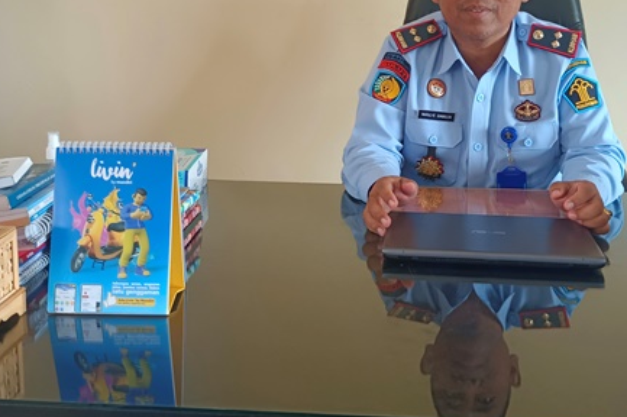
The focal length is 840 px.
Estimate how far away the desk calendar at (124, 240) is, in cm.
102.2
